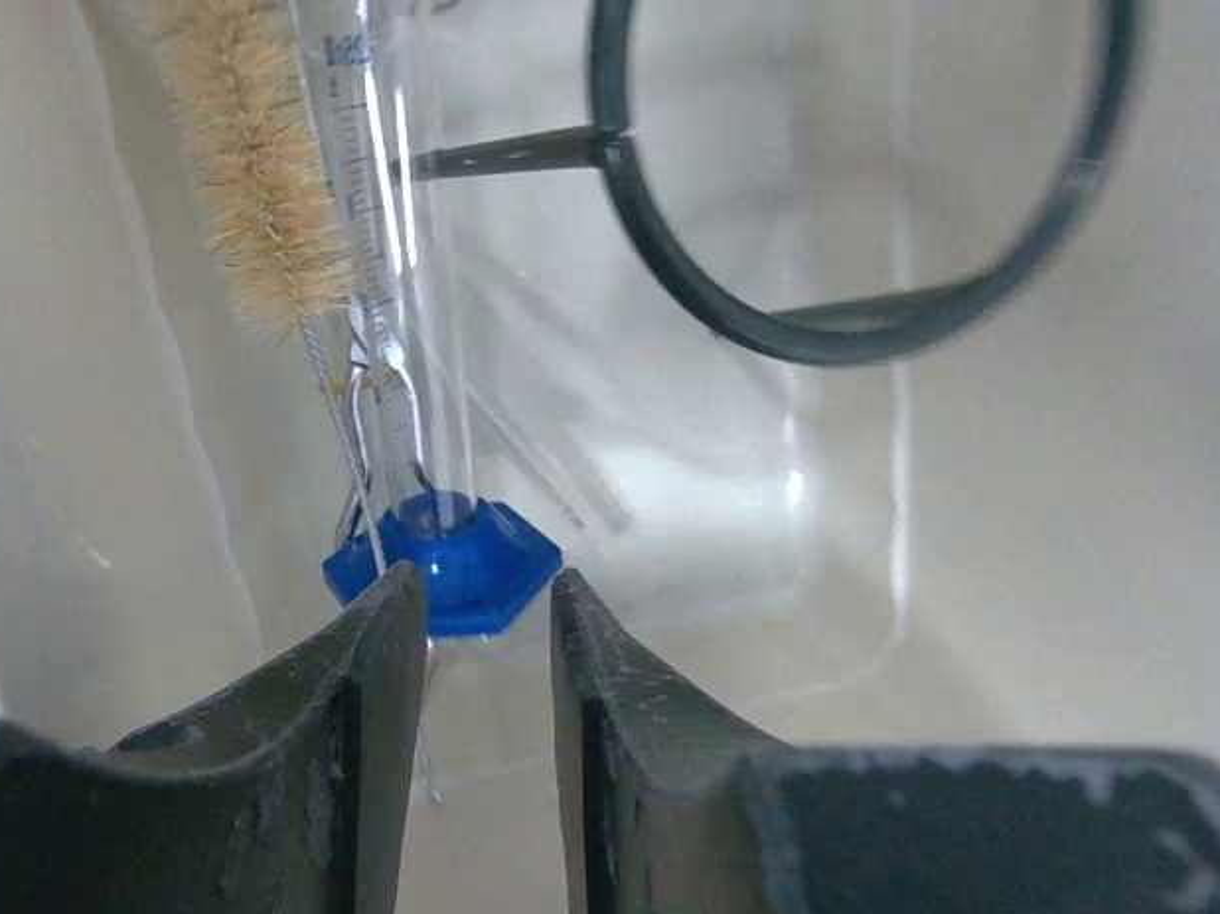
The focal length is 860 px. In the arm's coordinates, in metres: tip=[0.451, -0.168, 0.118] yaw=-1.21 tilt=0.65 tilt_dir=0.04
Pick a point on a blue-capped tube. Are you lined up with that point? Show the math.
Blue-capped tube: pixel (449, 561)
Going straight down, the gripper lands at: (440, 482)
Gap right in the image ≈ -0.001 m
Gap up in the image ≈ -0.014 m
Image right, in the arm's axes = (cos(yaw), sin(yaw)) = (cos(-1.21), sin(-1.21)) = (0.353, -0.936)
Image up, in the arm's axes = (-sin(yaw), cos(yaw)) = (0.936, 0.353)
Move = gap right × image right + gap up × image up = -0.001 × (0.353, -0.936) + (-0.014) × (0.936, 0.353) = (-0.013, -0.004) m
Target = tip + move = (0.451, -0.168) + (-0.013, -0.004) = (0.438, -0.172) m
Distance to move = √((-0.013)² + (-0.004)²) = 0.014 m
Lined up (within 0.02 m)? 0.014 < 0.02, so yes
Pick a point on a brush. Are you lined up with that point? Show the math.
Brush: pixel (249, 156)
Going straight down, the gripper lands at: (440, 482)
Gap right in the image ≈ -0.038 m
Gap up in the image ≈ 0.072 m
Image right, in the arm's axes = (cos(yaw), sin(yaw)) = (cos(-1.21), sin(-1.21)) = (0.353, -0.936)
Image up, in the arm's axes = (-sin(yaw), cos(yaw)) = (0.936, 0.353)
Move = gap right × image right + gap up × image up = -0.038 × (0.353, -0.936) + 0.072 × (0.936, 0.353) = (0.054, 0.061) m
Target = tip + move = (0.451, -0.168) + (0.054, 0.061) = (0.505, -0.107) m
Distance to move = √(0.054² + 0.061²) = 0.081 m
Lined up (within 0.02 m)? 0.081 ≥ 0.02, so no
